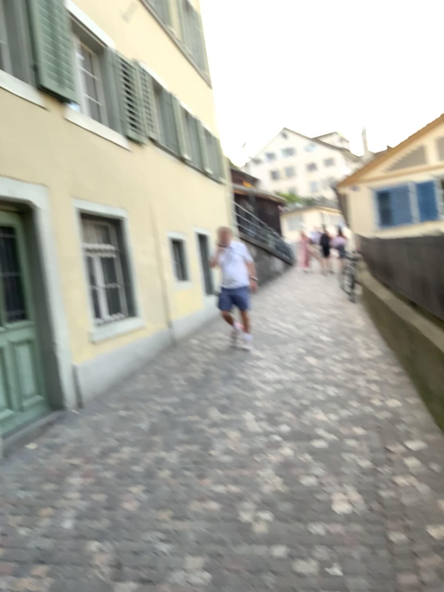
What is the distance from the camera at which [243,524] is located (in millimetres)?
2664

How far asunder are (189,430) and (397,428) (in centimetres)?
167

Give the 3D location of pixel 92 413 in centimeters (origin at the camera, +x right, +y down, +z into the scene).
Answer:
(-128, 118, 489)

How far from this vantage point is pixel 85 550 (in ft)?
8.54

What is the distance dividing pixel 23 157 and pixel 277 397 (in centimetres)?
343

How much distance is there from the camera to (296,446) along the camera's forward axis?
3.61m

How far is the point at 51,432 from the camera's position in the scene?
14.6 ft

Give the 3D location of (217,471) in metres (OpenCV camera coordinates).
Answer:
(-0.04, 1.20, 3.37)

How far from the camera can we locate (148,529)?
8.94 ft

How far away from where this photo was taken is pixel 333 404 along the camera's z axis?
4355mm

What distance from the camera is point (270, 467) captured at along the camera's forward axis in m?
3.33

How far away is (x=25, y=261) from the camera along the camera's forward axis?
4781 millimetres

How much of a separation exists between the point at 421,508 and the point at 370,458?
660 mm

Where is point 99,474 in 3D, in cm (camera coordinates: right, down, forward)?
(-88, 128, 353)

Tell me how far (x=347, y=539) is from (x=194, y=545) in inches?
30.0

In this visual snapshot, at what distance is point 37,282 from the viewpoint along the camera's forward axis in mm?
4891

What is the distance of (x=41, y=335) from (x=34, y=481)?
68.1 inches
